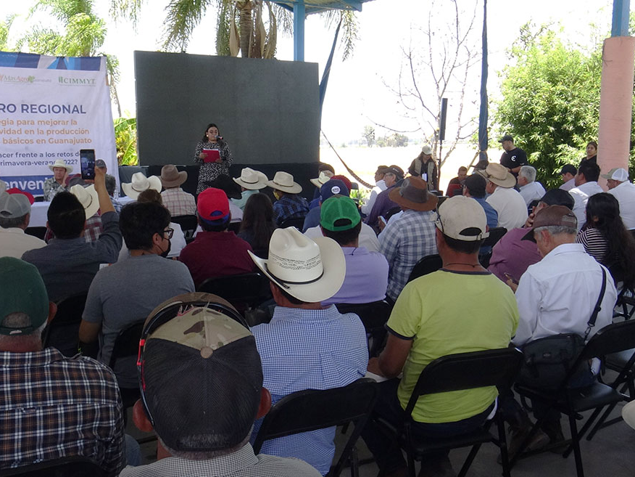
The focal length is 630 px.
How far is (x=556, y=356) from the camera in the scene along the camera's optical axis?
2.82m

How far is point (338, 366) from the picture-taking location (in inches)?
84.0

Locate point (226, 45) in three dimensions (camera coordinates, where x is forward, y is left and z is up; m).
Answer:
(14.97, 2.15, 4.56)

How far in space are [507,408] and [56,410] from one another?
2196 millimetres

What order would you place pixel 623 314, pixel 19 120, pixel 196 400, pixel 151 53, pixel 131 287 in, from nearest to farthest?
pixel 196 400
pixel 131 287
pixel 623 314
pixel 19 120
pixel 151 53

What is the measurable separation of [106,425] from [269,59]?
1126cm

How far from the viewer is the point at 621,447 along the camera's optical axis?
10.7 feet

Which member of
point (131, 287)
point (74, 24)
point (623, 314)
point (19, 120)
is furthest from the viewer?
point (74, 24)

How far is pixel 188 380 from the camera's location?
1.13 meters

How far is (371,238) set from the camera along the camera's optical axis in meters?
4.45

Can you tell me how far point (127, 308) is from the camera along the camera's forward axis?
114 inches

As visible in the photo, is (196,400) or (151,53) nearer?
(196,400)

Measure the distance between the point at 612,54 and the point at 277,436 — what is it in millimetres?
9457

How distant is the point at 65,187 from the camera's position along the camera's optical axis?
7.93 m

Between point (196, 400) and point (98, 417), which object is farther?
point (98, 417)

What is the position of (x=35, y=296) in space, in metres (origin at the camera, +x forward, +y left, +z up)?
(1.81, 0.80, -0.17)

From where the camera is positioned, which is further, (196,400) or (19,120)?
(19,120)

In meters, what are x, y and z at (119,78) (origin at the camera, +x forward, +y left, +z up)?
(22.63, 7.08, 5.72)

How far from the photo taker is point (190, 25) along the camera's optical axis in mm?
13926

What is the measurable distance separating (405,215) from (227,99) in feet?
27.1

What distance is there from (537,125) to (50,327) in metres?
12.5

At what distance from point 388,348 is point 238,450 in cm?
143

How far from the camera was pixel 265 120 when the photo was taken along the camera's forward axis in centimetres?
1228
